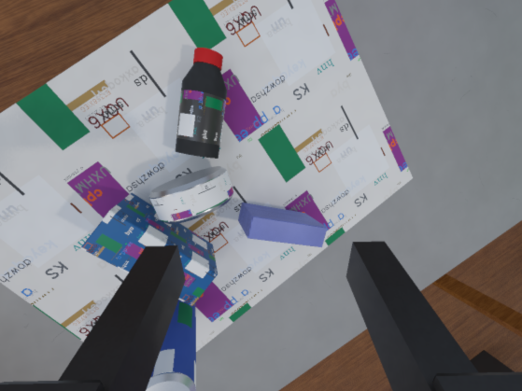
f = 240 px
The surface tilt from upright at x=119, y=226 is 90 deg.
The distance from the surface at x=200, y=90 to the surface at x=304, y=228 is 18.6 cm.
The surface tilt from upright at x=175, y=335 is 0 deg.
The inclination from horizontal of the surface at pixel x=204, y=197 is 16 deg.
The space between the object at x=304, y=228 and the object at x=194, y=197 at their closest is 2.7 cm.
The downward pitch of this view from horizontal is 71 deg.
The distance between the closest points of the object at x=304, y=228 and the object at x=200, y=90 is 6.8 cm.
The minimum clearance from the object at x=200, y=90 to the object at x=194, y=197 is 0.9 cm.
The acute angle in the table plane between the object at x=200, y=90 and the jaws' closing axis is 79 deg.
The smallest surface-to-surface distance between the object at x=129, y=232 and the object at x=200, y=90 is 7.2 cm.
